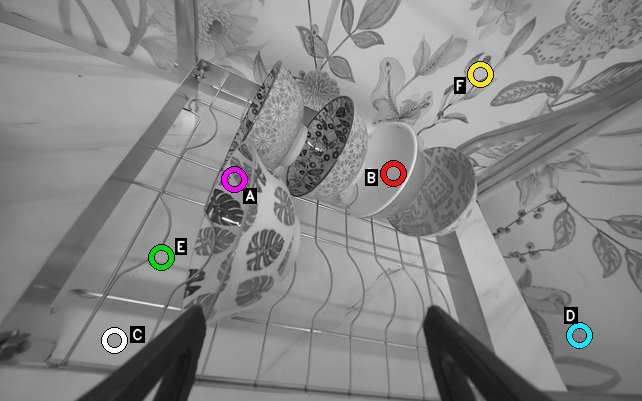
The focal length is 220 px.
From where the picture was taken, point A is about 196 millimeters away.
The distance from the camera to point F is 387 millimeters.
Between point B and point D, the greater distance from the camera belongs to point D.
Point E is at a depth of 206 millimeters.
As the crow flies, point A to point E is 97 millimeters.
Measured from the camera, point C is 167 millimeters away.
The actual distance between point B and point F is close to 304 millimeters.
